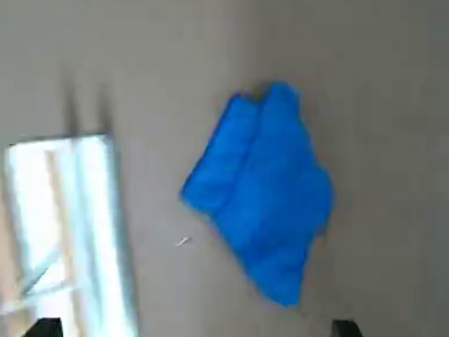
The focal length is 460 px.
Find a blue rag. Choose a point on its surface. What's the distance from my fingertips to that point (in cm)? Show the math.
Where the fingertips would meet: pixel (200, 325), depth ~ 15.6 cm
Blue rag: pixel (257, 180), depth ~ 46.9 cm
Ahead = object depth - fingertip depth = 46.9 - 15.6 = 31.3 cm
Right of the fingertips ~ 4.3 cm
Down from the fingertips ~ -4.8 cm
Total distance = sqrt(ahead**2 + right**2 + down**2) = sqrt(31.3**2 + 4.3**2 + (-4.8)**2) = 32.0 cm
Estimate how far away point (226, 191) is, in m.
0.48
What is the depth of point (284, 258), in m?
0.49
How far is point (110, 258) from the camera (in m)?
0.49
